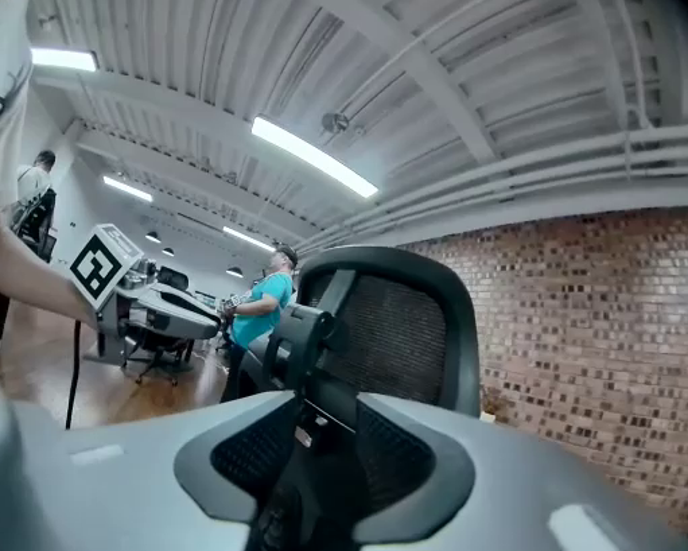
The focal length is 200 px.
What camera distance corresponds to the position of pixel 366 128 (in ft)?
6.05

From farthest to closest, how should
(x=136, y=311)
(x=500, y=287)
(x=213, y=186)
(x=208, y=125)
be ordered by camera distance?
1. (x=213, y=186)
2. (x=208, y=125)
3. (x=500, y=287)
4. (x=136, y=311)

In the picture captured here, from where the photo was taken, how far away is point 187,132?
2.14 metres

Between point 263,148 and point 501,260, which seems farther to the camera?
point 263,148

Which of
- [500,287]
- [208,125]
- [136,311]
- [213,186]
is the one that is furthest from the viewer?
[213,186]

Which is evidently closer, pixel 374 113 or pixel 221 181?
pixel 374 113

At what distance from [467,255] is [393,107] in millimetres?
1540

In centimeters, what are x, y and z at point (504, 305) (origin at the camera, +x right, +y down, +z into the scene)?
(131.3, 22.1, 144.6)

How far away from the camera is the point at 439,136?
1701 millimetres

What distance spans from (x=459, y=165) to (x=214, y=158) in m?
3.43

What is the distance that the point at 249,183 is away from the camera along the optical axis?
128.32 inches

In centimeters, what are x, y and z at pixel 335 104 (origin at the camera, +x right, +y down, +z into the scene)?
(-4.6, -162.6, 164.2)

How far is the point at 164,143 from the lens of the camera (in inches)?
91.80

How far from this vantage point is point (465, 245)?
194.3cm

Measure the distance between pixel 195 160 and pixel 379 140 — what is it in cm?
305.8

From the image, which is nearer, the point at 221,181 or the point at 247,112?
the point at 247,112

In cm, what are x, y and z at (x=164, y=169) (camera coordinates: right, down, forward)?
(-309.2, -195.6, 262.7)

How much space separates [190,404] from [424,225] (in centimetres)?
324.9

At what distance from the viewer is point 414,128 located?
1706 millimetres

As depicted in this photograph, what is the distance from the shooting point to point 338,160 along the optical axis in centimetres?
163.2

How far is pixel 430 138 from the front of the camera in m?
1.75

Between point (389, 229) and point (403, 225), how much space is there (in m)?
0.25

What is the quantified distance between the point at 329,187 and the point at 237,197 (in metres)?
1.92
